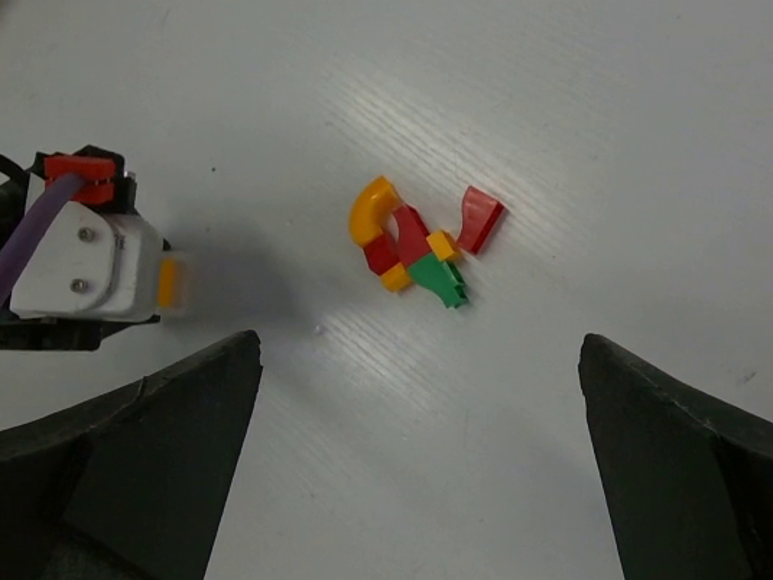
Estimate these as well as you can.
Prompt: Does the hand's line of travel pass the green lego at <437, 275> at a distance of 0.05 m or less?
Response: No.

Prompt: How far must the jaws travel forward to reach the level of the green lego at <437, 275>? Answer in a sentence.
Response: Moving straight along its axis, the tool tip reaches the level of the green lego at <437, 275> after 117 mm.

